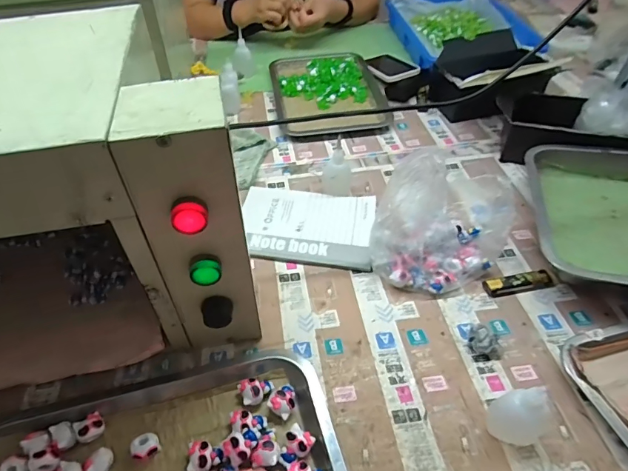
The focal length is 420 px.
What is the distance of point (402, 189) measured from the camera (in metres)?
0.539

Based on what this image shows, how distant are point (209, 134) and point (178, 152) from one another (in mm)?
26

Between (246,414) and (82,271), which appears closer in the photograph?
(246,414)

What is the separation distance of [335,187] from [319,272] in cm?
15.3

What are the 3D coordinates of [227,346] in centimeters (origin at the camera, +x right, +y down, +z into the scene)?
(-9.9, 12.6, 46.8)

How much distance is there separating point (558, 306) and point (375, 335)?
21.9 centimetres

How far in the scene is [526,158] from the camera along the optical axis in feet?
2.032

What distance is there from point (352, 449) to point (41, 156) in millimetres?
363

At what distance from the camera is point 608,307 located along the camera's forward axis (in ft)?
1.671

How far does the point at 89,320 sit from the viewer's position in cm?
47.6

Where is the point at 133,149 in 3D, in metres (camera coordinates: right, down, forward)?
(-0.124, -0.059, 0.277)

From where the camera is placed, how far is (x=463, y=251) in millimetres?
554

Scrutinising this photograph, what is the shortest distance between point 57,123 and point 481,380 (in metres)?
0.460

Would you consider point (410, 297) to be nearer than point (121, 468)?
No

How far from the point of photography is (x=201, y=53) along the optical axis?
99.1 centimetres

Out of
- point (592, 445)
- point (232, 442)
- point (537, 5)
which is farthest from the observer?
point (537, 5)

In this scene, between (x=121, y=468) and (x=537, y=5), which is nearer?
(x=121, y=468)

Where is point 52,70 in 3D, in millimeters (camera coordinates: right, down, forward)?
(-222, -141, 338)

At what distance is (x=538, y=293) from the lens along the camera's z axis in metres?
0.529

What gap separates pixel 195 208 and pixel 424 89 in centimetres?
64.9

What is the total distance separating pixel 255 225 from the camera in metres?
0.597

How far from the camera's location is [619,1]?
2.407ft

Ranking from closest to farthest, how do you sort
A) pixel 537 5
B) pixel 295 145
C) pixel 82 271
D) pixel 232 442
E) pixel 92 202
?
pixel 92 202 → pixel 232 442 → pixel 82 271 → pixel 295 145 → pixel 537 5
